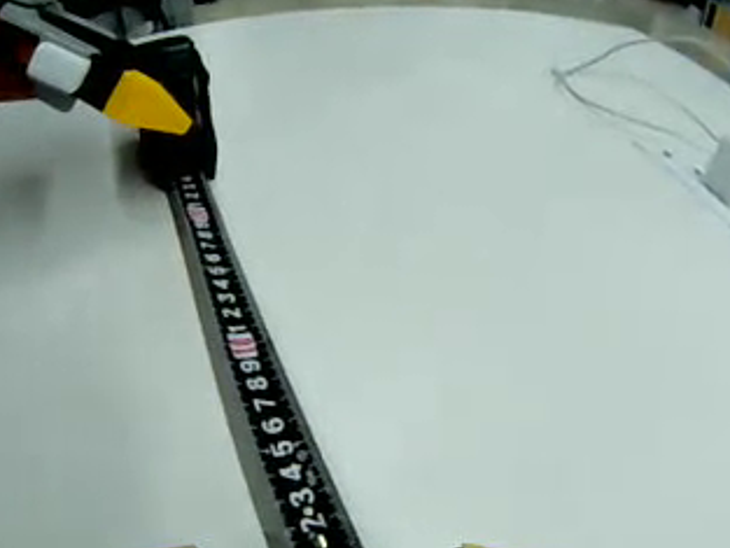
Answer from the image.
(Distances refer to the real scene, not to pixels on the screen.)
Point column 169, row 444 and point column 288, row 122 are 10.1in apart.
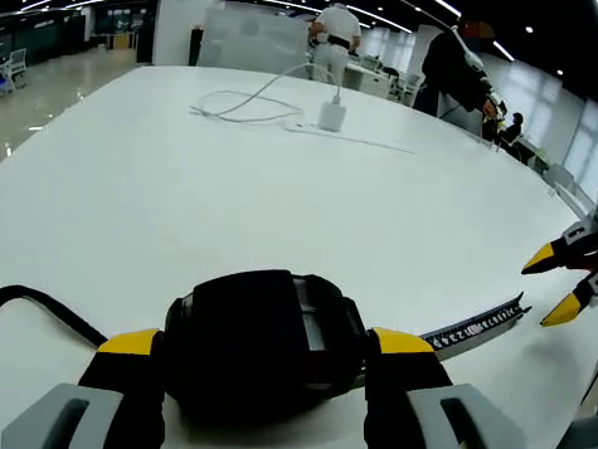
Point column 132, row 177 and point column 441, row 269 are 13.4in apart.
